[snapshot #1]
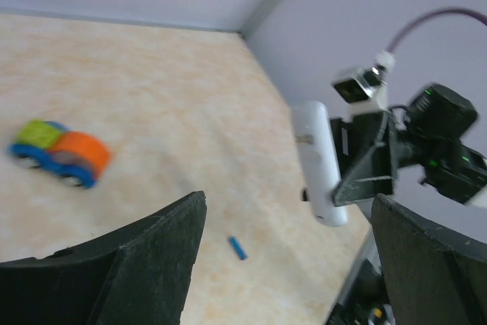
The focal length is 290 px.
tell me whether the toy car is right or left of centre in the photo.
left
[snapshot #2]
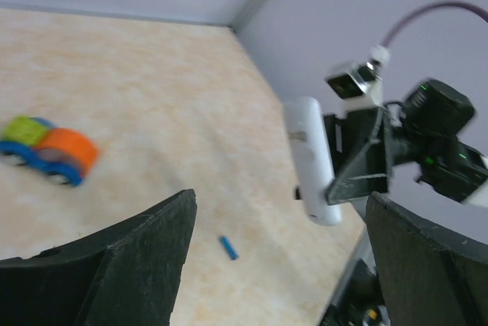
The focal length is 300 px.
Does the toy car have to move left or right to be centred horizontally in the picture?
right
